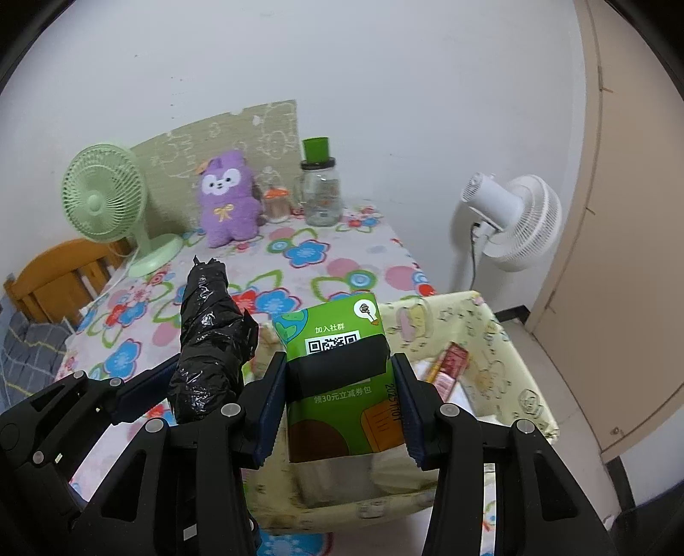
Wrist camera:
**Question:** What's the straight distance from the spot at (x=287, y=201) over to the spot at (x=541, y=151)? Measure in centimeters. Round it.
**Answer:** I'd say 86 cm.

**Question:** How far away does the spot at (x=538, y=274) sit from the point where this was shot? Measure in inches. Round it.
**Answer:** It's about 39 in away.

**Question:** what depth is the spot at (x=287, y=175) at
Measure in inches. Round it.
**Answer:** That's 24 in.

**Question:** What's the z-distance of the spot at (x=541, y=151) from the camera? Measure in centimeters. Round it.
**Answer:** Estimated at 60 cm.

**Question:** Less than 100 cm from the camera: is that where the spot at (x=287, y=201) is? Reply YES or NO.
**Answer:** YES

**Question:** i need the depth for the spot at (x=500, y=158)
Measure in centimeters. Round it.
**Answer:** Looks like 63 cm.

